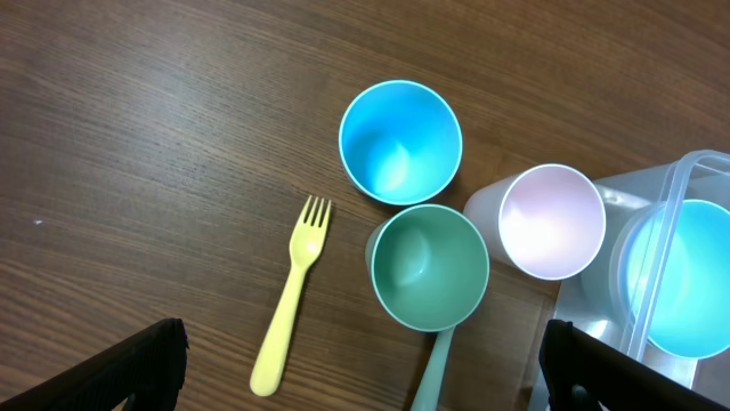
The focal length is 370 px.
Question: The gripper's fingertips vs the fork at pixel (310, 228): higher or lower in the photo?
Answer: lower

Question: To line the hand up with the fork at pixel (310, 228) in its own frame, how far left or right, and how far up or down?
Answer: left 43mm / down 74mm

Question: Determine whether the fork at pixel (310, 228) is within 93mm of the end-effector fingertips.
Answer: no

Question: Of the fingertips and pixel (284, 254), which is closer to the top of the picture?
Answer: pixel (284, 254)

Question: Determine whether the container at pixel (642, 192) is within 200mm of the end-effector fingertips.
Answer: no

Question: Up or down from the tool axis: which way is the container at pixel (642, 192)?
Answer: down

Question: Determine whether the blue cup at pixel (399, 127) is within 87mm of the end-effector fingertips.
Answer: no

